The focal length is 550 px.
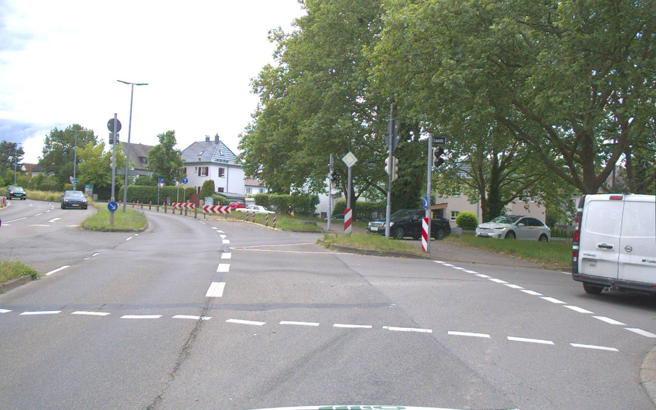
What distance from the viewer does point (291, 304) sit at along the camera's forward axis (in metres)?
8.20

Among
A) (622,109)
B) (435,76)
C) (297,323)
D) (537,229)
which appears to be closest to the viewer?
(297,323)

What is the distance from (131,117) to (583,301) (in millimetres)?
31644

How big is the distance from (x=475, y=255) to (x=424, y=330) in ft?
36.4

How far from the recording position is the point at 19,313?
752 centimetres

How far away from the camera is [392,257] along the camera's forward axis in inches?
624

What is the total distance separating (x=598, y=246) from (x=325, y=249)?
8932mm

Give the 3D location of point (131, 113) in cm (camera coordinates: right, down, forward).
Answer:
(-1287, -535, 3519)

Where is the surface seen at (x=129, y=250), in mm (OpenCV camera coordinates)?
(-5866, 1342, 15856)

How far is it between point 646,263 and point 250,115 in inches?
1837

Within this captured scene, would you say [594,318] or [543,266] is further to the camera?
[543,266]

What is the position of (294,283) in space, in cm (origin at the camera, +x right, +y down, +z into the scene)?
(-72, 144, 1016)

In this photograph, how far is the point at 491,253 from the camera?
18.3 metres

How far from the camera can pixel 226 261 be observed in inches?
548

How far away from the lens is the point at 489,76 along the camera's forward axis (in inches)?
788

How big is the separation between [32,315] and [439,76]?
14.0 meters

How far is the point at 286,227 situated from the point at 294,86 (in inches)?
605

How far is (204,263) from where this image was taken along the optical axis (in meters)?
13.0

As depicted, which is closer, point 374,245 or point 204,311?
point 204,311

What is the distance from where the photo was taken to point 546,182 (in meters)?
45.7

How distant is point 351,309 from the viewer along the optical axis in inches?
311

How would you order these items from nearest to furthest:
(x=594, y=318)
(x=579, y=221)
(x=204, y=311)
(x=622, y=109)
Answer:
(x=204, y=311), (x=594, y=318), (x=579, y=221), (x=622, y=109)

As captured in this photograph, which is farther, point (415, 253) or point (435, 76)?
point (435, 76)
